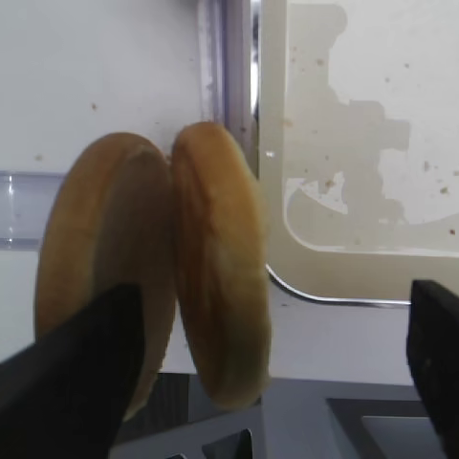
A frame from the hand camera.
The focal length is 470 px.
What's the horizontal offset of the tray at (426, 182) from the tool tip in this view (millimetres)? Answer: Just about 61 millimetres to the right.
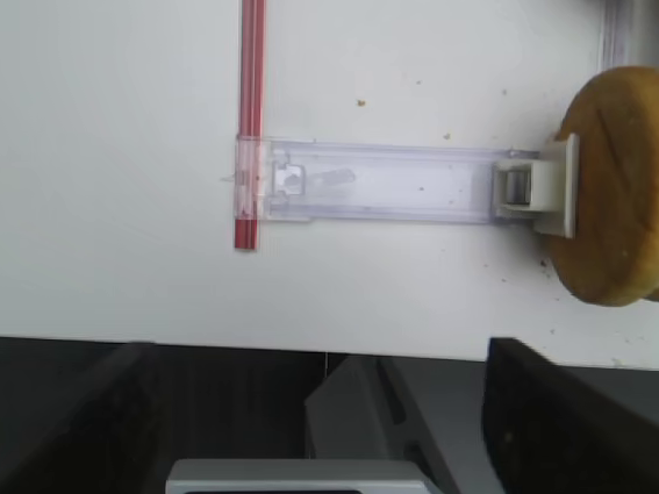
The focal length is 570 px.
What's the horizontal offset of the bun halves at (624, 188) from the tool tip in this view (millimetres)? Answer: Just about 103 millimetres to the right.
